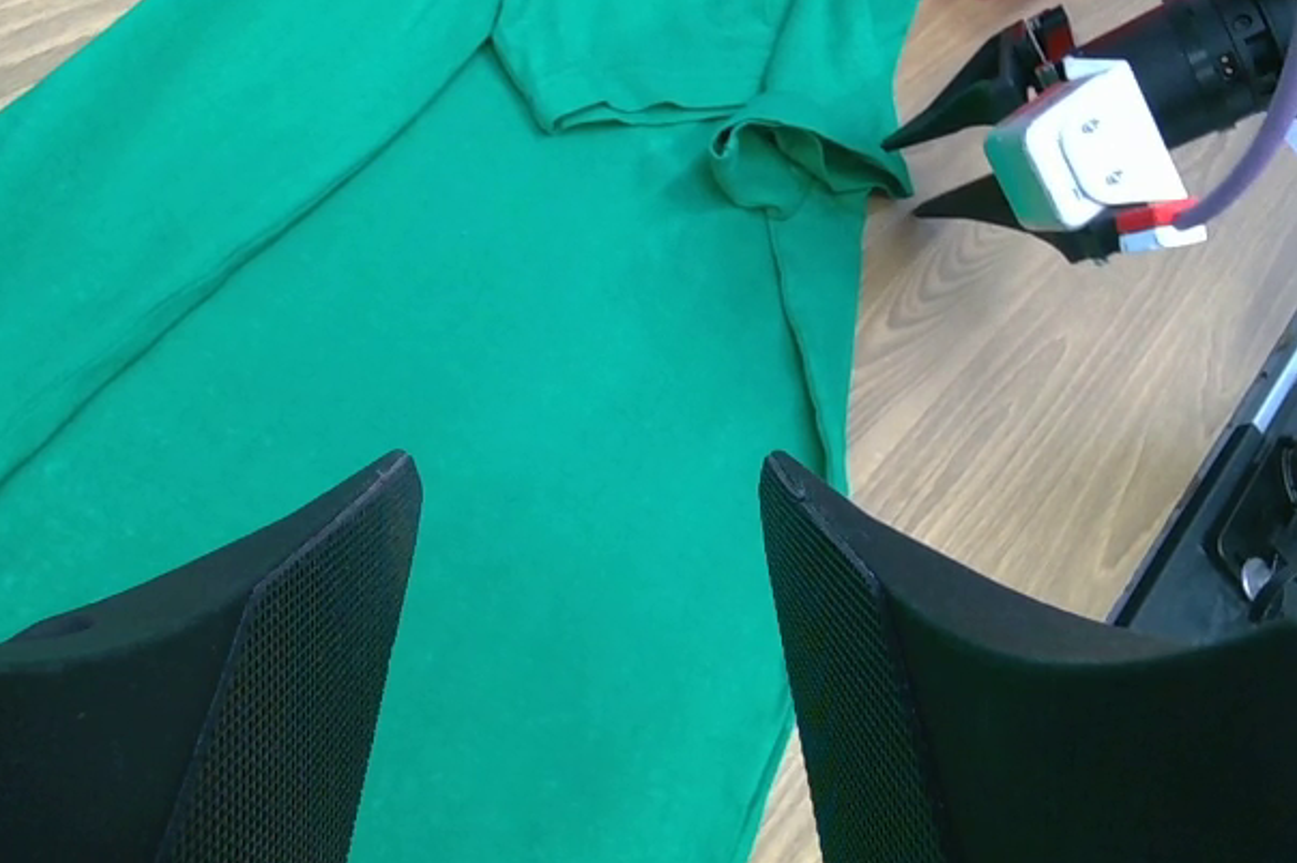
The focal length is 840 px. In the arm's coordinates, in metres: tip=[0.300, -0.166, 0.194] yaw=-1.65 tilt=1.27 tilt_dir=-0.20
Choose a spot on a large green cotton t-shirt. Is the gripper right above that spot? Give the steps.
Large green cotton t-shirt: at (482, 166)
Where the gripper would land: (421, 581)
Error right in the image ≈ 0.009 m
Error up in the image ≈ 0.173 m
Image right, in the arm's axes = (cos(yaw), sin(yaw)) = (cos(-1.65), sin(-1.65)) = (-0.079, -0.997)
Image up, in the arm's axes = (-sin(yaw), cos(yaw)) = (0.997, -0.079)
Move = error right × image right + error up × image up = 0.009 × (-0.079, -0.997) + 0.173 × (0.997, -0.079) = (0.172, -0.023) m
Goal = tip + move = (0.300, -0.166) + (0.172, -0.023) = (0.472, -0.189) m
Length of the move = √(0.172² + (-0.023)²) = 0.174 m
Lined up (within 0.02 m)? 0.174 ≥ 0.02, so no
